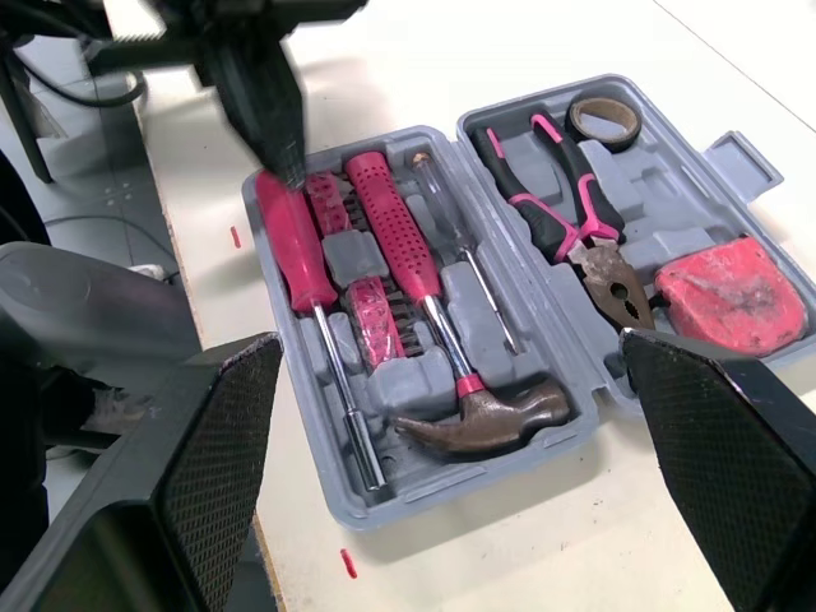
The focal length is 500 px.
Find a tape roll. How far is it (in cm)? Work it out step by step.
Location: (610, 121)
Edges: (567, 110), (639, 133)
Size in pixels = sqrt((639 - 567)^2 + (133 - 110)^2) = 76 px
Actual size ≈ 4.4 cm
Depth = focal length * actual size / size in pixels = 500 * 4.4 / 76 = 28.9 cm
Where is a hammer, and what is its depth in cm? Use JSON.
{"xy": [491, 426], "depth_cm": 21.0}
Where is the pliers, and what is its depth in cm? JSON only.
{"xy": [588, 245], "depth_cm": 26.1}
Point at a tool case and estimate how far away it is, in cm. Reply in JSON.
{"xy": [681, 198], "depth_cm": 27.3}
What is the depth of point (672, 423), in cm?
8.5
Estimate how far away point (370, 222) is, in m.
0.27
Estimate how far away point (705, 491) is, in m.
0.07
